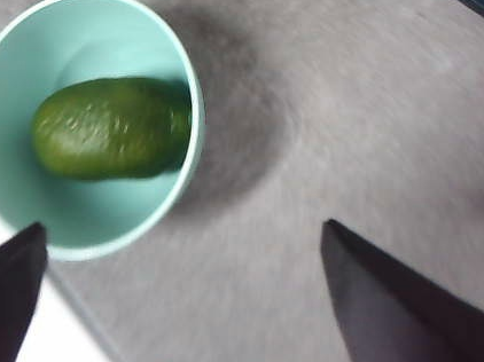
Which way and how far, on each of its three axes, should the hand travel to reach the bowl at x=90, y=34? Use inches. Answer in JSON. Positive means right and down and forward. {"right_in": -1.9, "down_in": -0.5, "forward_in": 6.3}
